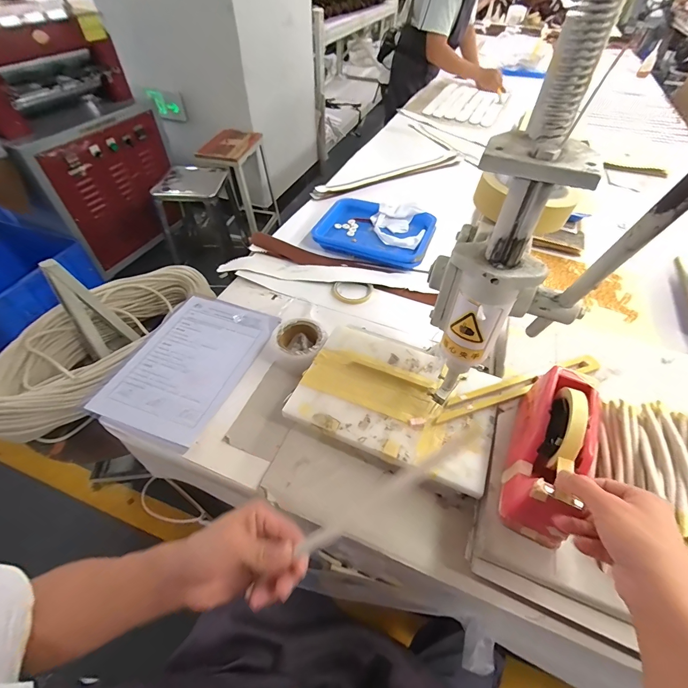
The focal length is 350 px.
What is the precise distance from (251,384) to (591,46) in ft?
1.886

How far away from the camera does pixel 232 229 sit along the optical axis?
1919 mm

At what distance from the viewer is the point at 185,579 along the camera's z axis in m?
0.318

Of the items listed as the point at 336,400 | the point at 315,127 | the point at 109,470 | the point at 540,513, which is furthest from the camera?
the point at 315,127

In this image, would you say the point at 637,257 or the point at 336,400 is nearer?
the point at 336,400

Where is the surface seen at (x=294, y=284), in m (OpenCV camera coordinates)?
(-0.112, -0.136, 0.793)

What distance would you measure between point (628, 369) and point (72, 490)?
60.79 inches

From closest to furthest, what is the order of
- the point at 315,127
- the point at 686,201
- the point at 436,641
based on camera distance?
the point at 686,201 < the point at 436,641 < the point at 315,127

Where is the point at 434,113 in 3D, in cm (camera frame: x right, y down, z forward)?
(39.0, -98.9, 147.4)

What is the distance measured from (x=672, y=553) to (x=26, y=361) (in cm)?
120.0

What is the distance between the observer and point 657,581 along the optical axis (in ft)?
0.891

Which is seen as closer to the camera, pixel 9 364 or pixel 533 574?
pixel 533 574

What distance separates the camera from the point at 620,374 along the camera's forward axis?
1.872ft

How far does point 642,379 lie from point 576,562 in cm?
33.5

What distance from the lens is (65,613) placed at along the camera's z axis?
1.131 ft

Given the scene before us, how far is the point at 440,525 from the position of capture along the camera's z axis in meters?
0.483

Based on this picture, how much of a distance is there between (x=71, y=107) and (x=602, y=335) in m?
1.860

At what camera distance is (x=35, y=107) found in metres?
1.175

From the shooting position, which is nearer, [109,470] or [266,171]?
[109,470]

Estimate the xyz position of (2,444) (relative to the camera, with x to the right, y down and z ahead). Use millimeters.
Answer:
(-1096, 320, 1152)

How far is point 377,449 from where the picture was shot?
49.3 centimetres

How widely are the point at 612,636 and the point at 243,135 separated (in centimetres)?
193.5

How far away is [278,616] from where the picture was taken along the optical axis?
0.560 m
